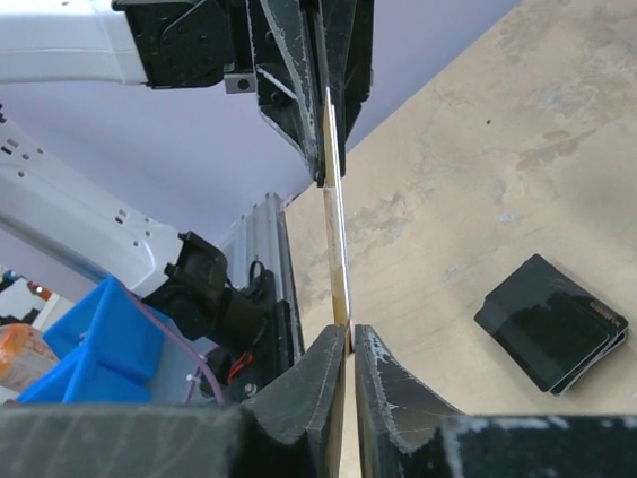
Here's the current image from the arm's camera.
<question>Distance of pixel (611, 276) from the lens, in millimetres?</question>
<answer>329 millimetres.</answer>
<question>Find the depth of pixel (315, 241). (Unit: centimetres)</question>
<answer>64.9 centimetres.</answer>
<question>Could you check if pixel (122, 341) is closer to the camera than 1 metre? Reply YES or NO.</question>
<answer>YES.</answer>
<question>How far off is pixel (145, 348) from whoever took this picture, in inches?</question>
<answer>29.0 inches.</answer>
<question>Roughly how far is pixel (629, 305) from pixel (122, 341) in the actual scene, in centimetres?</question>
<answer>63.4 centimetres.</answer>
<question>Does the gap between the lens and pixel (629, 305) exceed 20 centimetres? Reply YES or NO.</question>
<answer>YES.</answer>
